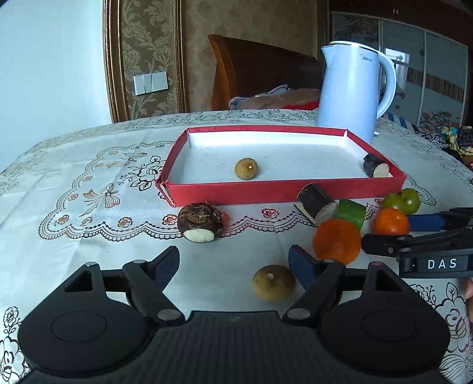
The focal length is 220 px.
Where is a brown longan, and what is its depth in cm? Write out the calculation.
Position in the image: (246, 167)
Edge pixels: (234, 172), (257, 166)
Apparent size = sqrt((257 - 234)^2 + (172 - 166)^2) = 24 px
Actual size ≈ 3.0 cm
Distance = focal length * actual size / apparent size = 220 * 3.0 / 24 = 27.5 cm
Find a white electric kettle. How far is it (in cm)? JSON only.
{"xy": [351, 88], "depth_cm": 38.5}
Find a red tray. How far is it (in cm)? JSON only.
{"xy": [283, 189], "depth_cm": 23.3}
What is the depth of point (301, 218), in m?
0.226
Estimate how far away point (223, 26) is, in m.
1.084
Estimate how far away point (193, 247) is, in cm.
19.5
